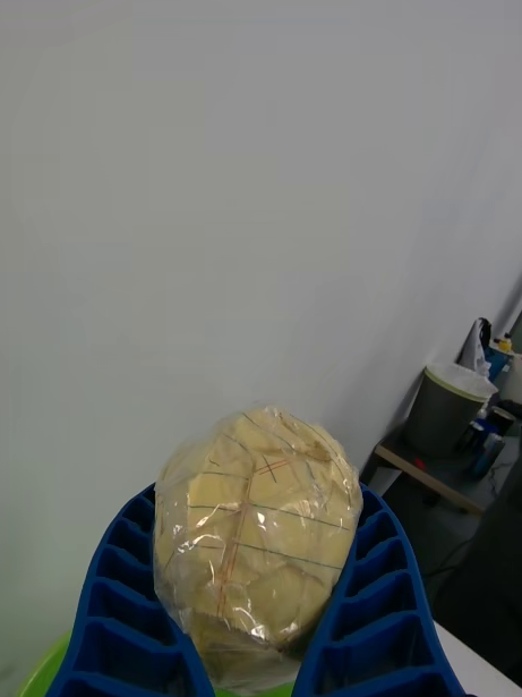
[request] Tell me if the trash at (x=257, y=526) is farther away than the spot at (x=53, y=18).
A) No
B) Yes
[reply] A
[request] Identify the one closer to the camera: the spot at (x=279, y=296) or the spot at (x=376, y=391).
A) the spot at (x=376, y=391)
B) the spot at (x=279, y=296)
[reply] B
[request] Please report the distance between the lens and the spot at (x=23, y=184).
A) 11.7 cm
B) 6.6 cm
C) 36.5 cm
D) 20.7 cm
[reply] D
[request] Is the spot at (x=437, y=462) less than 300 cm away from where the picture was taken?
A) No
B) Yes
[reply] B
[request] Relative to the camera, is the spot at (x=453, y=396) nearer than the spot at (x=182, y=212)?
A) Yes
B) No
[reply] B
